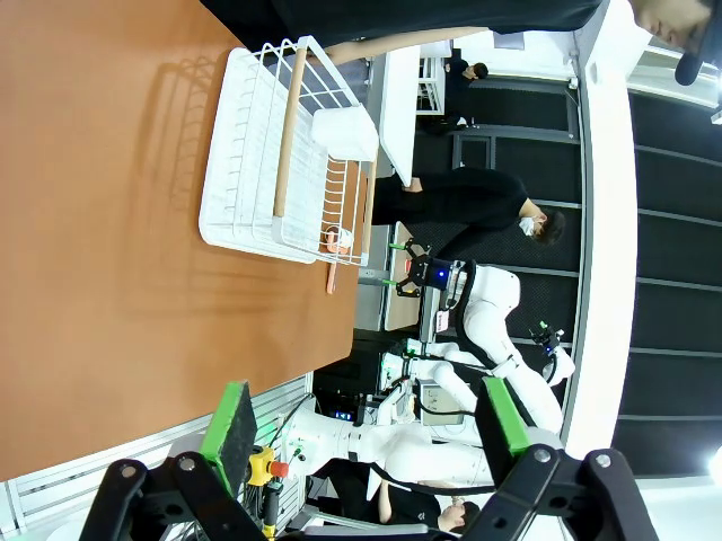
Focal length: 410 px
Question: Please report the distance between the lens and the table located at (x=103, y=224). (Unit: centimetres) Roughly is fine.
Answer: 37

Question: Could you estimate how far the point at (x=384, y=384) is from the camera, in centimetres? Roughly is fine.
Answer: 206

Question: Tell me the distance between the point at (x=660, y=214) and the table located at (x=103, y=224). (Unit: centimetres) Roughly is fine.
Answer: 416

